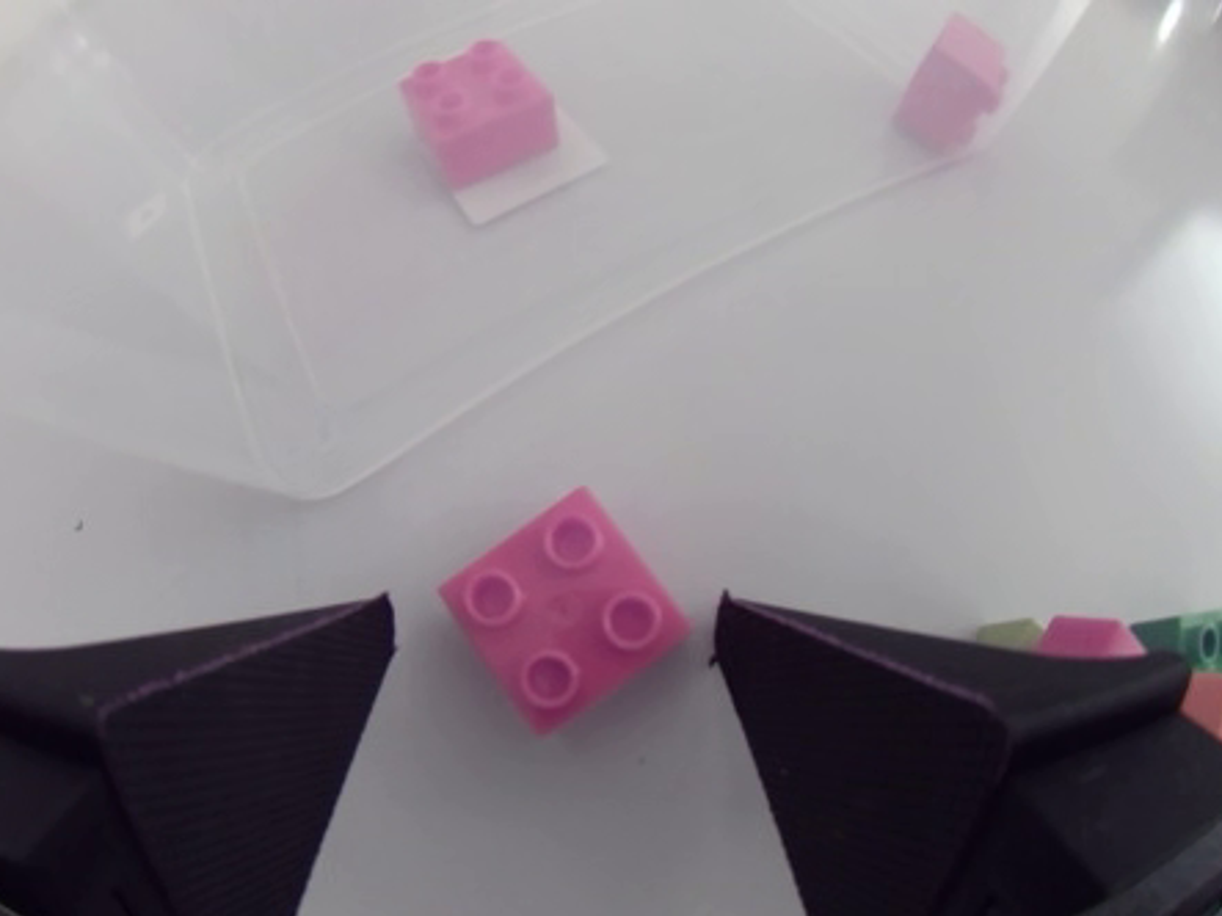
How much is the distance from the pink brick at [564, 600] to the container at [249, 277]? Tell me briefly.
They're about 4.9 inches apart.

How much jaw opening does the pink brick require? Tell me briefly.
Somewhere near 1.2 inches.

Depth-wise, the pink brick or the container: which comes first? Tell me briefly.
The pink brick is closer.

